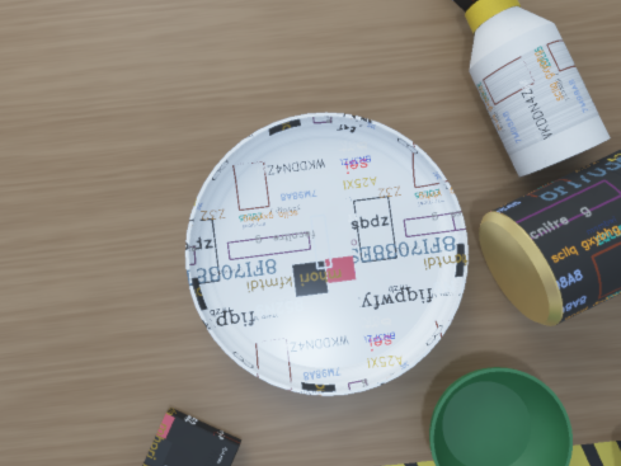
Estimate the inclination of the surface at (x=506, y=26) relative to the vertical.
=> 52 degrees.
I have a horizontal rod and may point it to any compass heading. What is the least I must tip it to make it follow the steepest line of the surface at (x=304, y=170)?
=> 0 degrees.
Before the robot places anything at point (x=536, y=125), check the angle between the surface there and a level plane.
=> 40 degrees.
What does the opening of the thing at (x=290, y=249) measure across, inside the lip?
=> 17.6 cm.
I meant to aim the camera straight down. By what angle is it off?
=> 3 degrees.
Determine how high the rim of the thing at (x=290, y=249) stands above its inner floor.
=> 1.2 cm.
